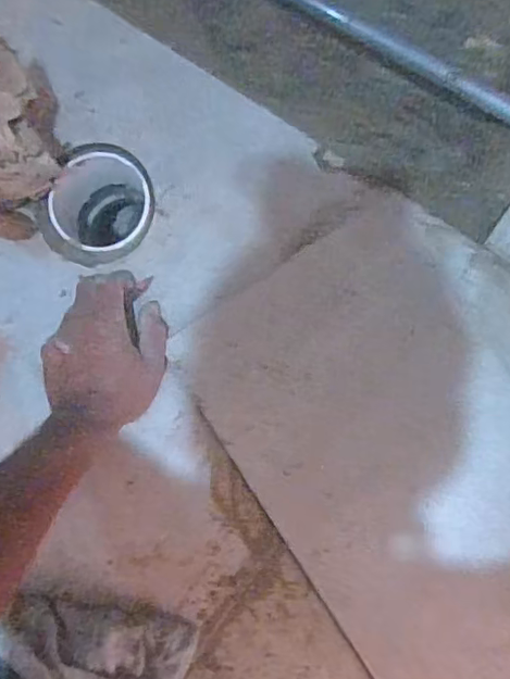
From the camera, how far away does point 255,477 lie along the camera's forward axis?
1.747 ft

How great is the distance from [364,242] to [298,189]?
0.074 meters

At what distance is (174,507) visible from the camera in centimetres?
54.1

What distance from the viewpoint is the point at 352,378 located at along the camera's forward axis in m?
0.523

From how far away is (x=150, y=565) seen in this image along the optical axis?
1.769 ft

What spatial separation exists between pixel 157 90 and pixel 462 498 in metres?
0.448

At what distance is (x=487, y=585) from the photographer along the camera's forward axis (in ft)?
1.613

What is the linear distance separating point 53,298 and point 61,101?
7.03 inches

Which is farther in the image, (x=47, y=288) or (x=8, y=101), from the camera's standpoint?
(x=47, y=288)

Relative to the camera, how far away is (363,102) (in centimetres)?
59.8

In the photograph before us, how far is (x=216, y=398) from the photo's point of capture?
0.536 metres

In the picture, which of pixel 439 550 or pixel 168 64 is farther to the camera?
pixel 168 64

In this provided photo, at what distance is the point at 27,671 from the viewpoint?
0.473 metres

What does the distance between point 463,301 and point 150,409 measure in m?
0.281

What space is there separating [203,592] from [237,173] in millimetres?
374

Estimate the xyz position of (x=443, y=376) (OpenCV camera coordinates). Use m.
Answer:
(0.157, 0.032, 0.521)

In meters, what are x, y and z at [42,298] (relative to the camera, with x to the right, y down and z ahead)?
(-0.196, -0.037, 0.563)

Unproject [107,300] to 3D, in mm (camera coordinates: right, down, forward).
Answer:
(-124, -31, 512)

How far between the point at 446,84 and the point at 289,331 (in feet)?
0.901

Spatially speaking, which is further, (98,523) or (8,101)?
(98,523)

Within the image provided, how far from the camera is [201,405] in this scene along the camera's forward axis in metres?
0.536
